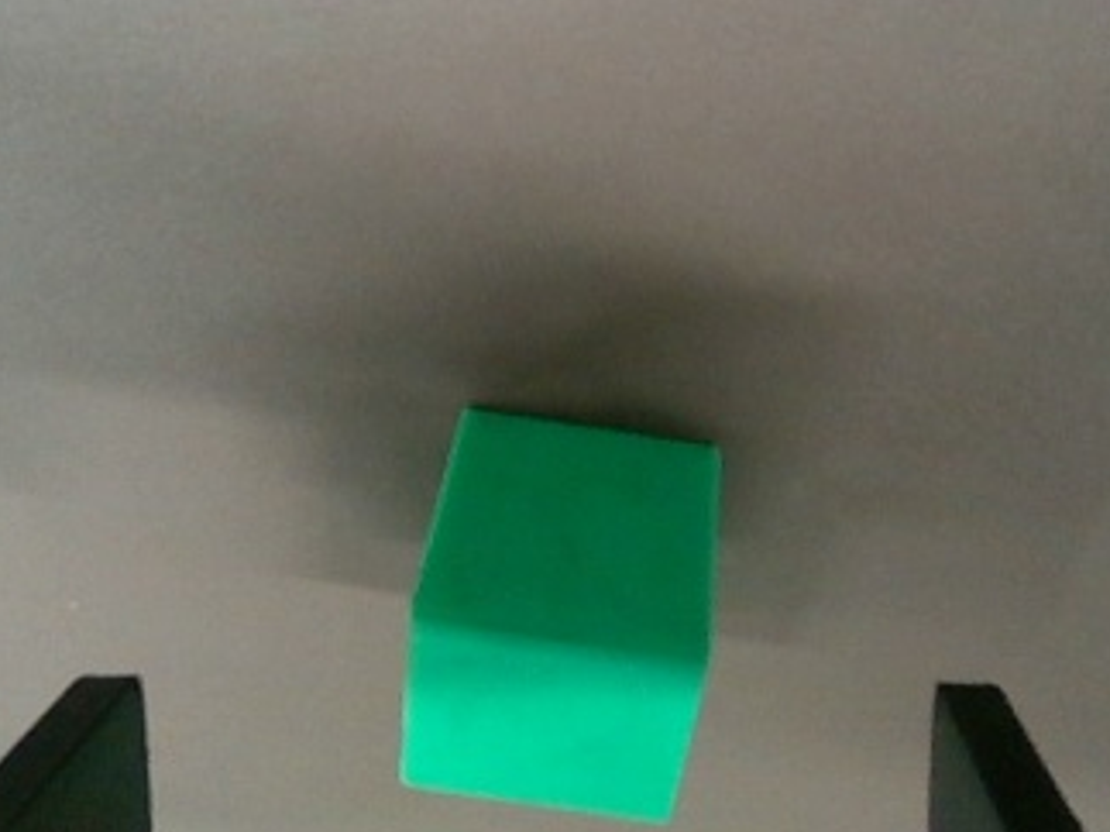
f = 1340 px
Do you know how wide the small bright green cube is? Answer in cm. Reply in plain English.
The physical width of the small bright green cube comes out to 3.4 cm.
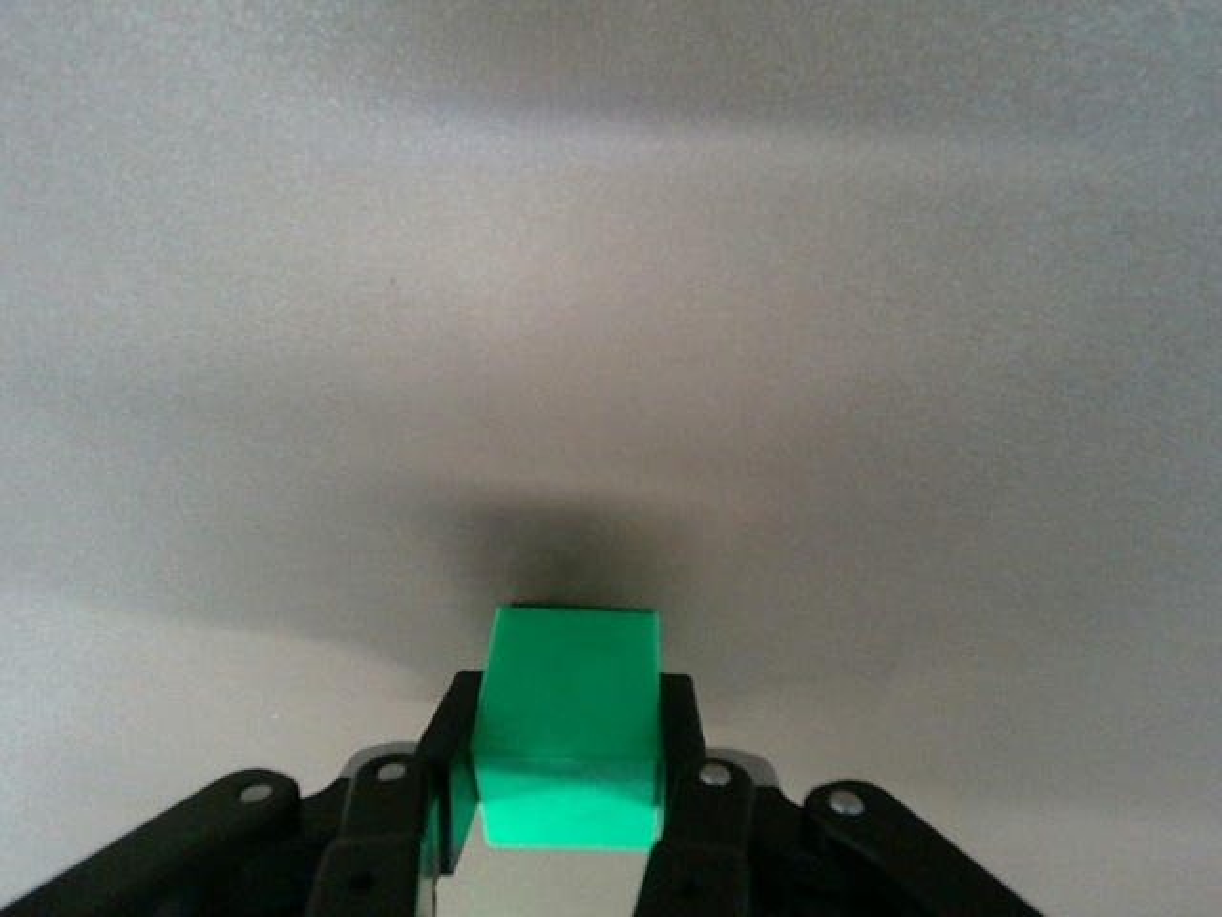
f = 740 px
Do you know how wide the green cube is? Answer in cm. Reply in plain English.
The physical width of the green cube comes out to 3.4 cm.
